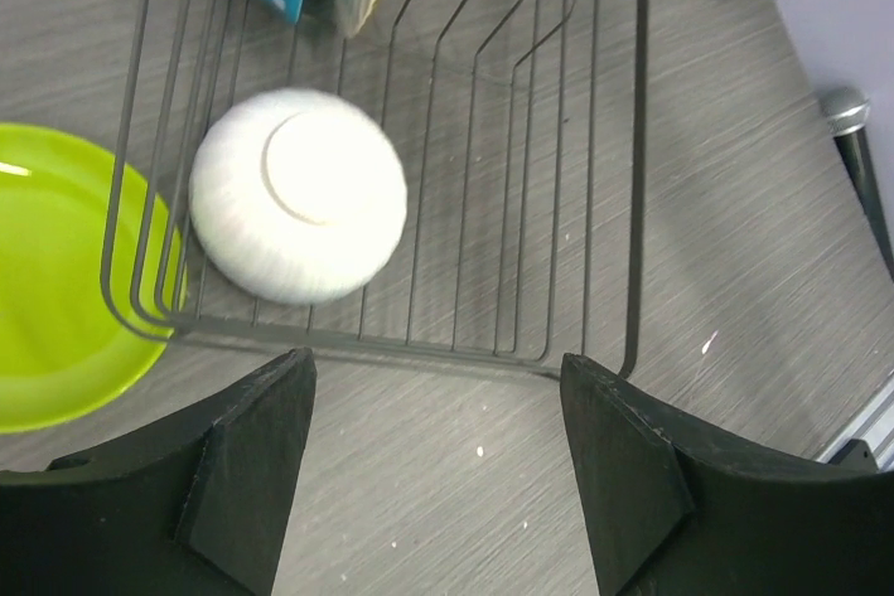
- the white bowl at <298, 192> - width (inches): 4.1
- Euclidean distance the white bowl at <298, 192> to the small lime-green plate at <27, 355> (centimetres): 16.4
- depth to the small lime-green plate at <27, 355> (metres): 0.271
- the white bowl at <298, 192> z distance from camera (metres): 0.250
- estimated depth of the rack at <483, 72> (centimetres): 40.8
